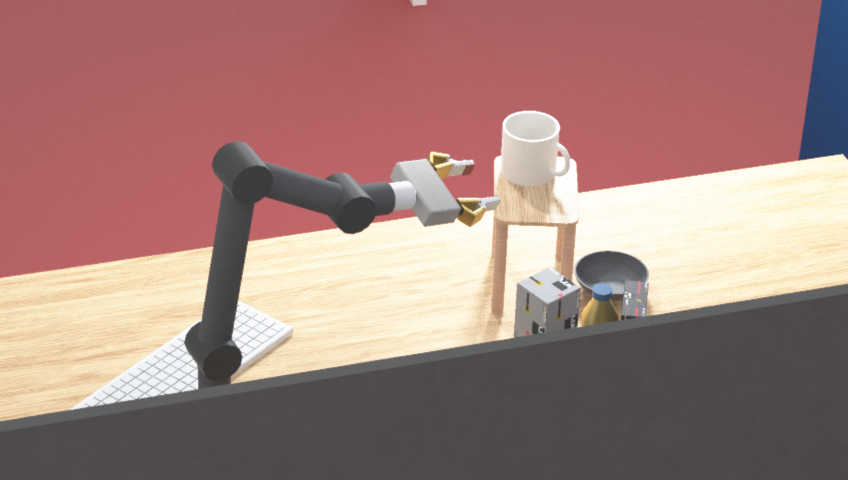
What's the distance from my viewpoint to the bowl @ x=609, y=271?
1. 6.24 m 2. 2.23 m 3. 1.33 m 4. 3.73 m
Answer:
4. 3.73 m
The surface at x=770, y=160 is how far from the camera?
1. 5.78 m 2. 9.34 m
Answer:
1. 5.78 m
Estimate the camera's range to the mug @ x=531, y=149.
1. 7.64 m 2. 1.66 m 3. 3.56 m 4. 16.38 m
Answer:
3. 3.56 m
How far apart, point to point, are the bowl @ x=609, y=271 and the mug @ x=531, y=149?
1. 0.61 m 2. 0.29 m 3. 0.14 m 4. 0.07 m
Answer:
2. 0.29 m
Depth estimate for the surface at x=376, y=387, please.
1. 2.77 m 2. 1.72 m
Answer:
1. 2.77 m
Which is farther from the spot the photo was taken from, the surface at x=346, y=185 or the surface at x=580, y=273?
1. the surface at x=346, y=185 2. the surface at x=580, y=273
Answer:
2. the surface at x=580, y=273
